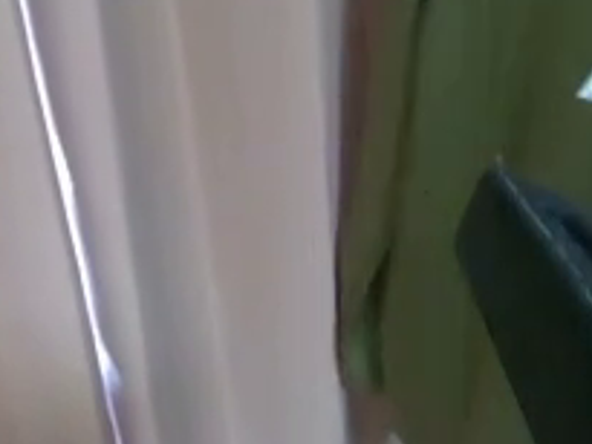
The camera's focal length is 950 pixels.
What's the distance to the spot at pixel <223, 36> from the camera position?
62.2 cm.
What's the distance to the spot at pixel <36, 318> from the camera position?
69.1 cm.
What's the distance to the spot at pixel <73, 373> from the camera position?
73.9 cm.
